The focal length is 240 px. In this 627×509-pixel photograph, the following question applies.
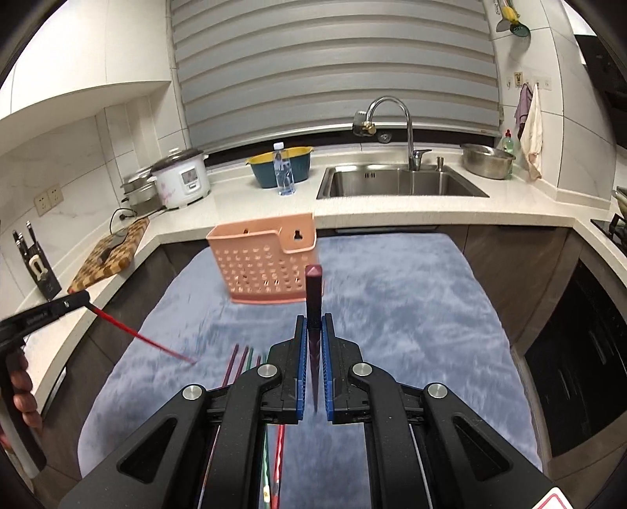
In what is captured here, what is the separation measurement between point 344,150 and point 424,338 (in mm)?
1004

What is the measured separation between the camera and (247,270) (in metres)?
0.415

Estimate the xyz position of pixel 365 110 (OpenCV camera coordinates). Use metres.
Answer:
(0.234, -0.718, 0.959)

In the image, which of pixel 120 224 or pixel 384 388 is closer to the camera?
pixel 384 388

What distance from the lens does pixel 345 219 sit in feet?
2.049

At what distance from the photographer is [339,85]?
0.900 m

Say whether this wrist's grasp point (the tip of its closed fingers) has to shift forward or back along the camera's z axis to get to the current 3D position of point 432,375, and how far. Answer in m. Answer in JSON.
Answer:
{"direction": "forward", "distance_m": 0.141}

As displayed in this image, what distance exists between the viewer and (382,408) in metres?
0.061

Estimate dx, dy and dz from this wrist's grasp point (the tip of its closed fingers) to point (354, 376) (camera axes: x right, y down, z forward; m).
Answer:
(0.012, 0.003, -0.052)

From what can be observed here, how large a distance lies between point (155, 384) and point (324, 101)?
3.941ft

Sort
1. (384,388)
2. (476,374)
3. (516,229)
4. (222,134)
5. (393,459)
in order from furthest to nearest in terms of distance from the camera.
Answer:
(222,134)
(516,229)
(476,374)
(384,388)
(393,459)

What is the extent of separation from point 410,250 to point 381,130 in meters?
0.812

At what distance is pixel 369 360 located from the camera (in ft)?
1.018

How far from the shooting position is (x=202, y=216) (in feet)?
2.542

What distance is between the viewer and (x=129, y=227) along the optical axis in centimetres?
79.8

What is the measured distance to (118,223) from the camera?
996mm

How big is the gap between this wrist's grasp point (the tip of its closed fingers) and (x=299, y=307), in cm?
30.1

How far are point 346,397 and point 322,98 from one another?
1.196 metres

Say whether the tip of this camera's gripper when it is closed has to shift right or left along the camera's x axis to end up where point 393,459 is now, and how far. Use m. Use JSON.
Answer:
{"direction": "right", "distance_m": 0.018}

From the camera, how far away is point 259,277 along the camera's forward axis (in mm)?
421

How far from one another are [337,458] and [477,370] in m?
0.215

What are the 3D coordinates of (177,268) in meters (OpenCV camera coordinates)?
(-0.526, 0.019, 0.821)

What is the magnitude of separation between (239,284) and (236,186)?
0.731 metres

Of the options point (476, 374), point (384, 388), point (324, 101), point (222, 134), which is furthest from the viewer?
point (222, 134)

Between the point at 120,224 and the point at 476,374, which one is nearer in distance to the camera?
the point at 476,374

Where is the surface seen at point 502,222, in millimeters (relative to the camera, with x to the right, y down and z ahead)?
(553, -119, 553)

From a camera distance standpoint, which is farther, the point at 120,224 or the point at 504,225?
the point at 120,224
